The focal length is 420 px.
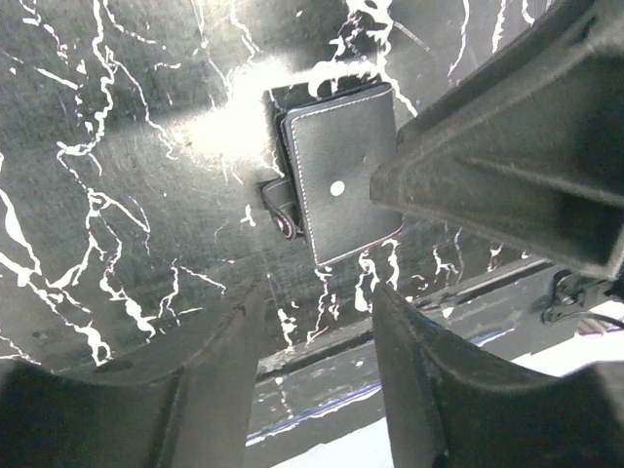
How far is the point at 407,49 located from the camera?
0.26 meters

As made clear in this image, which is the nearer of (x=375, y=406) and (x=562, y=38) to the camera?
(x=562, y=38)

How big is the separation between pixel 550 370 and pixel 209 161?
50.5 cm

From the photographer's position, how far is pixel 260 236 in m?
0.29

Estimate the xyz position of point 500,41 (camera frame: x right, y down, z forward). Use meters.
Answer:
(0.125, -0.128, 0.276)

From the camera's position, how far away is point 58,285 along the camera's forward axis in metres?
0.26

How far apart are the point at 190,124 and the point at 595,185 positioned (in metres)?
0.20

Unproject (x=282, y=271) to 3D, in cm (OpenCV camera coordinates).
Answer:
(-2.2, 2.8, 31.2)

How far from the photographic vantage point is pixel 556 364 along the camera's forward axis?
1.692 ft

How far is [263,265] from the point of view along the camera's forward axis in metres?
0.30

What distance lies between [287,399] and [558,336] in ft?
1.08

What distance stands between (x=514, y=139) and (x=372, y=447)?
439mm

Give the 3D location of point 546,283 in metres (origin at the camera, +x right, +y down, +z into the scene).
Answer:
(0.243, 0.051, 0.427)

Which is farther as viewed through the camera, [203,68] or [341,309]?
[341,309]

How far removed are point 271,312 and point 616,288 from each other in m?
0.37

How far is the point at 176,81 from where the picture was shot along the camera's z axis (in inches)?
8.97

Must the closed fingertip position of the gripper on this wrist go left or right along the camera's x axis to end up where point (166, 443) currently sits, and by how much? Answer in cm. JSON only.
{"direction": "left", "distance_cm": 2.2}

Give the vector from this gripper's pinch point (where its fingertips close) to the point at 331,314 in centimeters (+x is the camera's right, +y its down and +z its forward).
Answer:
(1.4, 4.8, 20.0)

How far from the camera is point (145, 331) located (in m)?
0.30

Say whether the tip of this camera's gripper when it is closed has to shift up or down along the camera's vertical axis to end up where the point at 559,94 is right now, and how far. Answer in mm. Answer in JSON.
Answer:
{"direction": "up", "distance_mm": 56}

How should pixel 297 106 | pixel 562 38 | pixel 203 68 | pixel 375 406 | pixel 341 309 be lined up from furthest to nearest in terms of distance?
pixel 375 406 → pixel 341 309 → pixel 297 106 → pixel 203 68 → pixel 562 38

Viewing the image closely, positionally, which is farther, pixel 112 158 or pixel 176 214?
pixel 176 214

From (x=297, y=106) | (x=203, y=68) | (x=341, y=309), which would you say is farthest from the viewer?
(x=341, y=309)

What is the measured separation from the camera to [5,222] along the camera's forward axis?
0.23 meters

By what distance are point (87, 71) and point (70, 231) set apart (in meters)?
0.09

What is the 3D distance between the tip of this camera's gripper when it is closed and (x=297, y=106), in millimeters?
142

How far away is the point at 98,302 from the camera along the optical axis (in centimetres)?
27.7
